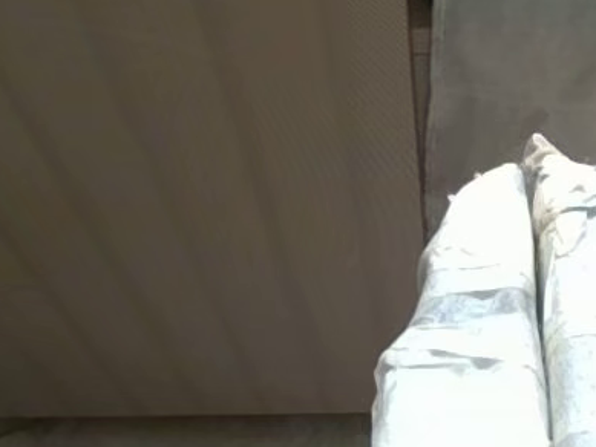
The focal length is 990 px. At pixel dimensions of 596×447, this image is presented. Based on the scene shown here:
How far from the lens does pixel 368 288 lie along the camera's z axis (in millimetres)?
533

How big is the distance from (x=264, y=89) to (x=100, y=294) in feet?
0.703

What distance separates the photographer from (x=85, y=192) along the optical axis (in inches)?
18.68

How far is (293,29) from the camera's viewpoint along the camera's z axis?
365 millimetres

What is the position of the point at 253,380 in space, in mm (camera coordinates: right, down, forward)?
(-28, 103, 652)

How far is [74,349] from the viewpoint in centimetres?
63.3

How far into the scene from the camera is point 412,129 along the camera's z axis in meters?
0.415

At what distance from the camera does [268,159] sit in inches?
17.23

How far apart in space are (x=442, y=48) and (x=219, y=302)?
232 mm

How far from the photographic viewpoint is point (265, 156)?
43.6 centimetres

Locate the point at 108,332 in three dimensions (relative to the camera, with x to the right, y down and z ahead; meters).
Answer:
(-0.111, 0.066, 0.608)

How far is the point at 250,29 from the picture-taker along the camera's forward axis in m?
0.367

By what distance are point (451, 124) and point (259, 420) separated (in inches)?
15.56

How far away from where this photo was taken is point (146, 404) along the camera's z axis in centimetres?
70.1

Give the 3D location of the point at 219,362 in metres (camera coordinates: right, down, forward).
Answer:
(-0.048, 0.087, 0.632)
